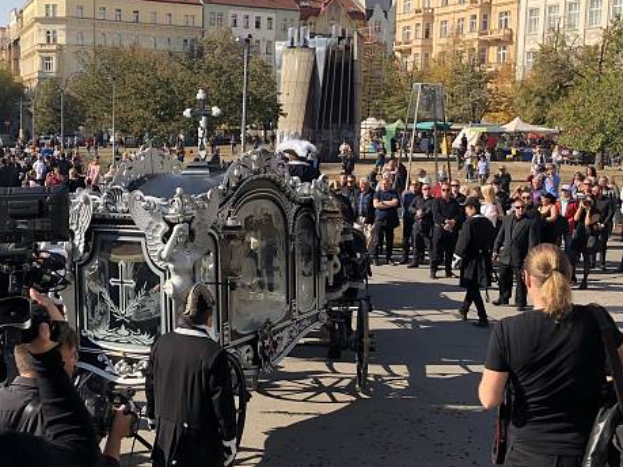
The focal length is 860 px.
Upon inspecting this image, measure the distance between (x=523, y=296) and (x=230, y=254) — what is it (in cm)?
837

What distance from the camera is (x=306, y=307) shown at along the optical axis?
9394mm

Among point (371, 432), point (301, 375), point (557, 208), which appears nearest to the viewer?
point (371, 432)

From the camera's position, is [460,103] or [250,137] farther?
[460,103]

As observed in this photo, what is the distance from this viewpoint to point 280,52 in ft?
168

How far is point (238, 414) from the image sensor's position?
630 cm

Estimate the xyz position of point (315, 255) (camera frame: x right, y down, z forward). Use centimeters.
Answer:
(4, 24, 949)

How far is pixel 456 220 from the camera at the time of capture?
57.5 ft

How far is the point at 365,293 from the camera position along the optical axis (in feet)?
35.8

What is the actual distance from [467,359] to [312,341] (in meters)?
2.14

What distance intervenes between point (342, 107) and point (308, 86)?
2.89m

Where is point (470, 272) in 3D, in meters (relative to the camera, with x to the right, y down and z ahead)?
(2.34, 0.57, 13.00)

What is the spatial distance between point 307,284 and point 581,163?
4005 centimetres

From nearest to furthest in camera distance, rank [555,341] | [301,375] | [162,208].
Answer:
[555,341] → [162,208] → [301,375]

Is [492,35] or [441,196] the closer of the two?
[441,196]

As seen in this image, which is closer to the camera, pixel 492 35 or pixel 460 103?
pixel 460 103

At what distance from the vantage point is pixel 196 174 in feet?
28.8

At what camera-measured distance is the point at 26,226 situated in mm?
4580

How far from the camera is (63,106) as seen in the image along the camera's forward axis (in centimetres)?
6127

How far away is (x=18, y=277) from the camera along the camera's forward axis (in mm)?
3971

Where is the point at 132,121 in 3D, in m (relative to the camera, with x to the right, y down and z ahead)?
(-9.88, -6.18, 46.71)

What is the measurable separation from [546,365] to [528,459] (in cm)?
47

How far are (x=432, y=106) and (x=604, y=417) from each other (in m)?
40.7
